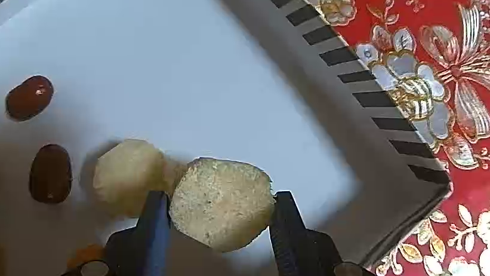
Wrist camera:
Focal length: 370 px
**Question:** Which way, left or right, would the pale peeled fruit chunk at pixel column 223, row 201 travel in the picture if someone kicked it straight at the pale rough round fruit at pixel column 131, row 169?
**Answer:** Left.

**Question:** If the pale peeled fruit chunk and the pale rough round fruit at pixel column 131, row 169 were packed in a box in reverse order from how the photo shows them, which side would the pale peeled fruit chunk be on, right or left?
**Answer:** Left.

